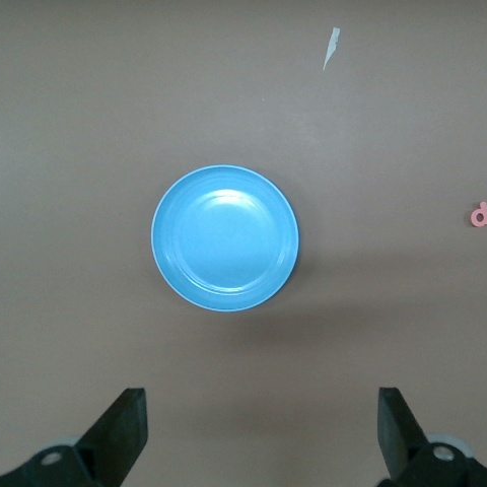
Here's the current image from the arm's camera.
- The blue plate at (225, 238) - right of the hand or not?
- No.
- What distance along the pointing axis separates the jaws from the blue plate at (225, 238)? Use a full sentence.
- Looking down the gripper's axis, the fingertips are behind the blue plate at (225, 238) by 38.5 centimeters.
